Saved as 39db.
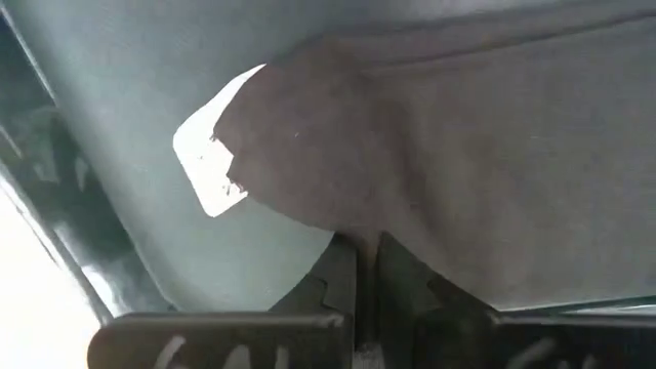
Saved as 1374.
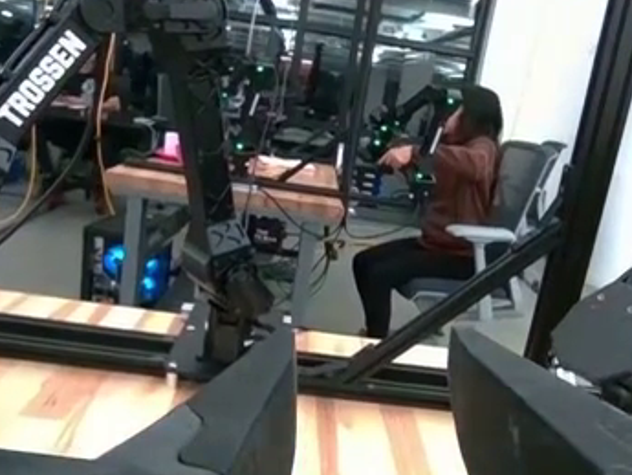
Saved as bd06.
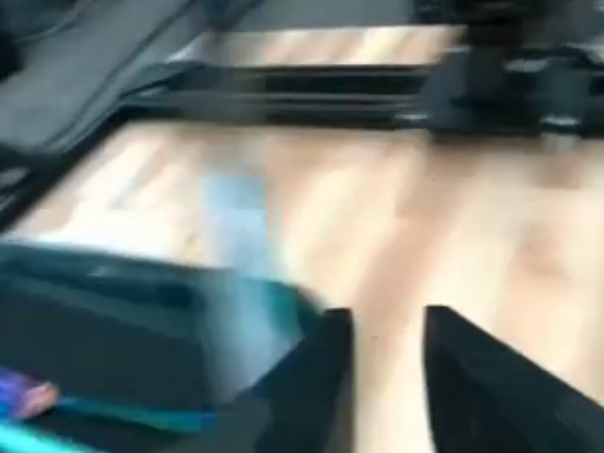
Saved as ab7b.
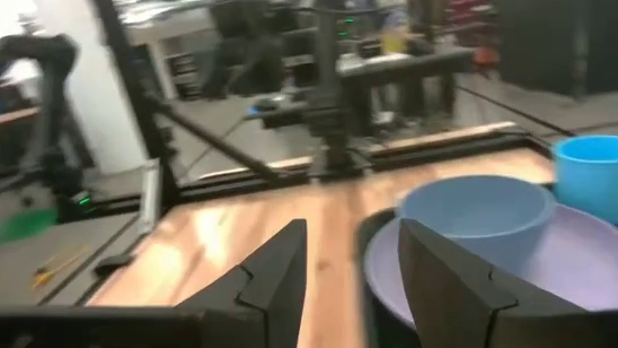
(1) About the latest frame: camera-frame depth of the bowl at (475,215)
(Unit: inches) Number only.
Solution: 16.9
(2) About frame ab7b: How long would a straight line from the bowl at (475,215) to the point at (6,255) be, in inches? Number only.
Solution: 140.6
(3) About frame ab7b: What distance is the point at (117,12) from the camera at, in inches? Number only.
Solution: 25.9
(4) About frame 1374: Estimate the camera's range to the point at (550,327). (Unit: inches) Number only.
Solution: 25.8
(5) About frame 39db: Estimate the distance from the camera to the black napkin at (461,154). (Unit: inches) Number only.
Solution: 4.7
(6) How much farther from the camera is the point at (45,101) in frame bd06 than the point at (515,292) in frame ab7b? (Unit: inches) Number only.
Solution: 118.6
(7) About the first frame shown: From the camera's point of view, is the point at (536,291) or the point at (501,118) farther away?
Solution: point at (536,291)
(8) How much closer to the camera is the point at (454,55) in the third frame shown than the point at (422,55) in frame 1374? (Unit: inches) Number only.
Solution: 140.7
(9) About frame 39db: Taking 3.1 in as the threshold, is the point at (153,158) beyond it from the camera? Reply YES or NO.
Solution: YES
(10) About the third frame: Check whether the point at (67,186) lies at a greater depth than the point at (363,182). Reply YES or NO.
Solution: YES
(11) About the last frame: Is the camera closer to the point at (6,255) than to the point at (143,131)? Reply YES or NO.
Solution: NO
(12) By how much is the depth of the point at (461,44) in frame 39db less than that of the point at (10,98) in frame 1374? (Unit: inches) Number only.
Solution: 14.7
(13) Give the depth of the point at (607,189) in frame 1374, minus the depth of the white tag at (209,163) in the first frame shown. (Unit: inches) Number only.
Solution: 19.5
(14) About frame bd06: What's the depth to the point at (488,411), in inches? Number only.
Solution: 2.9
